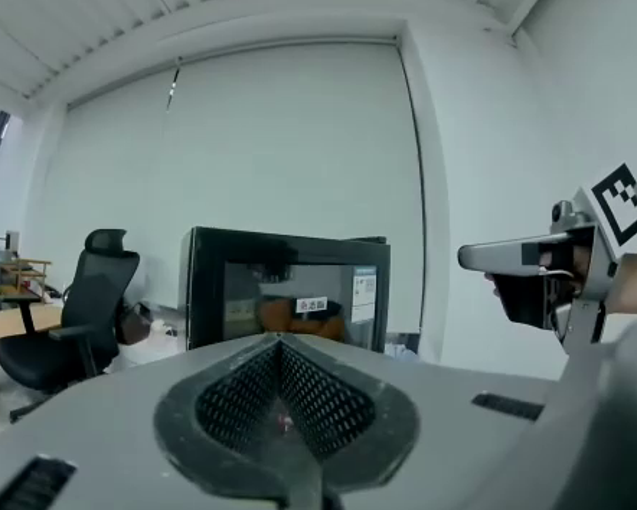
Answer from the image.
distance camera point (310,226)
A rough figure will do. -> In this image, the depth of point (310,226) is roughly 120 cm.
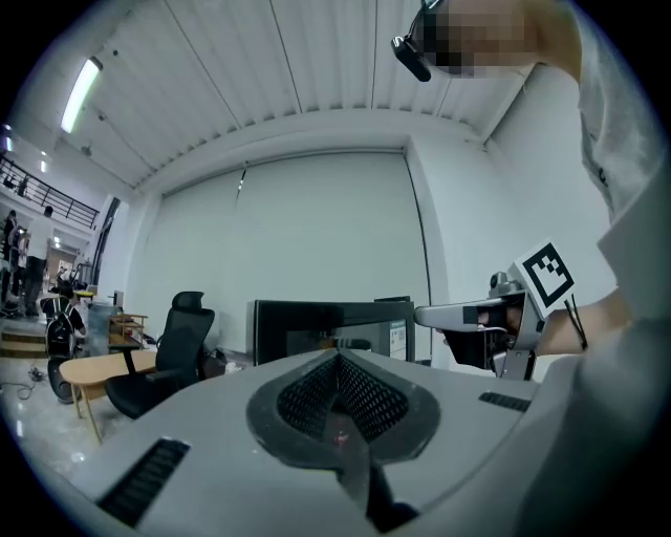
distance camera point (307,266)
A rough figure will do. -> In this image, the depth of point (307,266) is roughly 121 cm.
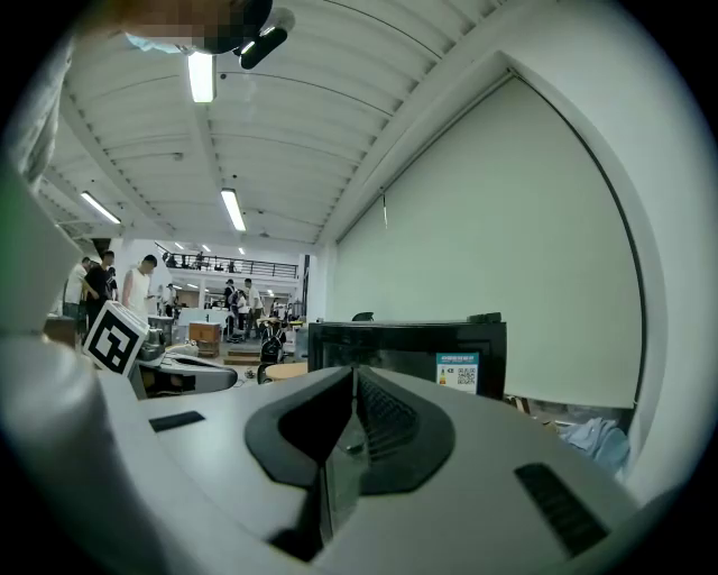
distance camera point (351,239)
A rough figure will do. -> In this image, the depth of point (351,239) is roughly 272 cm.
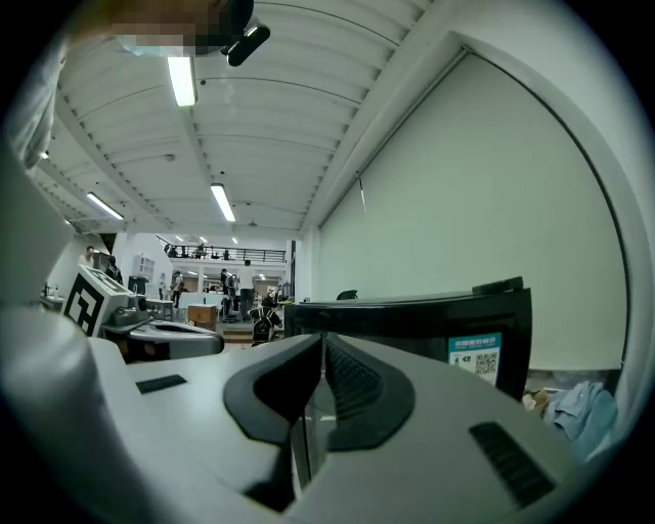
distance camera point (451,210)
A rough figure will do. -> In this image, the depth of point (451,210) is roughly 78 cm.
